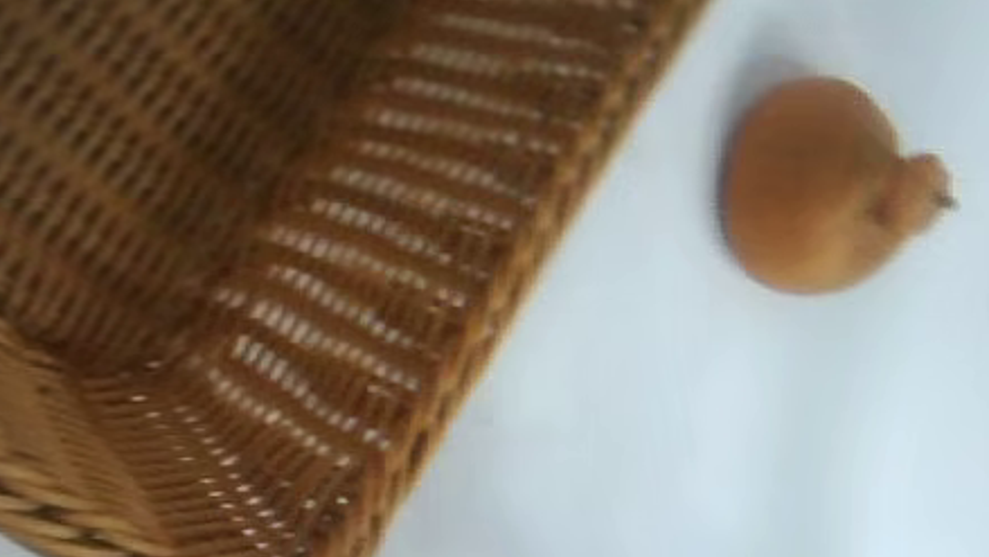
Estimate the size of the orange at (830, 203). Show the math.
True size: about 8.5 cm
Edge pixels: (741, 113), (887, 260)
Apparent size = sqrt((887 - 741)^2 + (260 - 113)^2) = 207 px
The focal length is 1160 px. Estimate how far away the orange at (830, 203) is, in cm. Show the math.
Depth = focal length * true size / apparent size = 1160 * 8.5 / 207 = 47.6 cm
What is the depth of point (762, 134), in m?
0.471
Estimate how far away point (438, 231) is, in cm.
30.0
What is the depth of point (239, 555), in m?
0.263
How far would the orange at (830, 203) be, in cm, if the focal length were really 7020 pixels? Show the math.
Depth = focal length * true size / apparent size = 7020 * 8.5 / 207 = 288.3 cm
